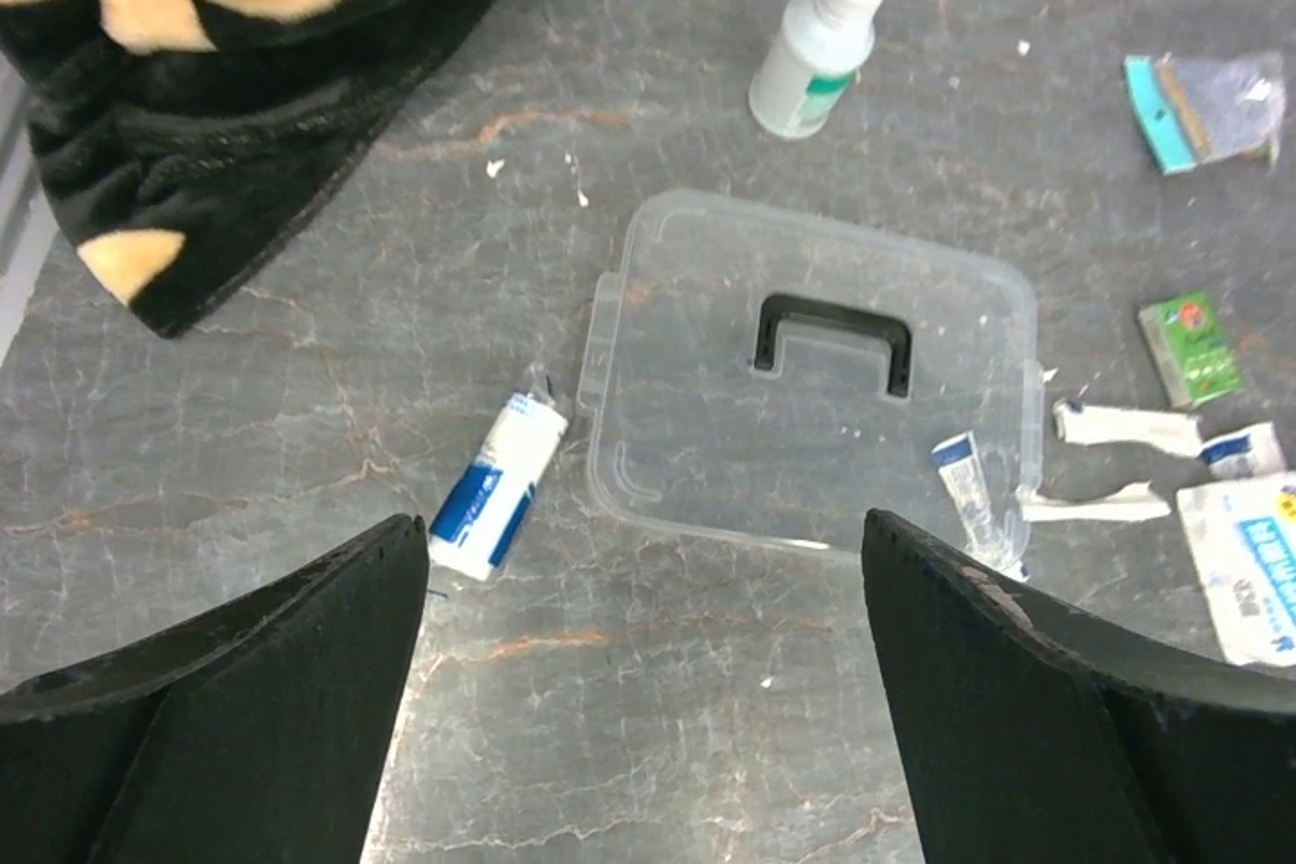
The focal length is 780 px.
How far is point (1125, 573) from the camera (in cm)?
40.9
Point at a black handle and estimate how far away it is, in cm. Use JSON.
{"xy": [783, 306], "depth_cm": 37.9}
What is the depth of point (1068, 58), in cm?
46.6
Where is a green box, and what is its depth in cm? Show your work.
Pixel: (1187, 342)
Edges: (1171, 299), (1210, 398)
Apparent size = sqrt((1210 - 1171)^2 + (398 - 299)^2) = 106 px
Actual size ≈ 5.7 cm
Distance from the camera = focal length * actual size / apparent size = 780 * 5.7 / 106 = 41.9 cm
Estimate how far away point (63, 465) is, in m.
0.339
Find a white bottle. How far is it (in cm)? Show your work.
Pixel: (821, 49)
Edges: (774, 43), (853, 79)
Apparent size = sqrt((853 - 774)^2 + (79 - 43)^2) = 87 px
Actual size ≈ 4.2 cm
Distance from the camera = focal length * actual size / apparent size = 780 * 4.2 / 87 = 37.7 cm
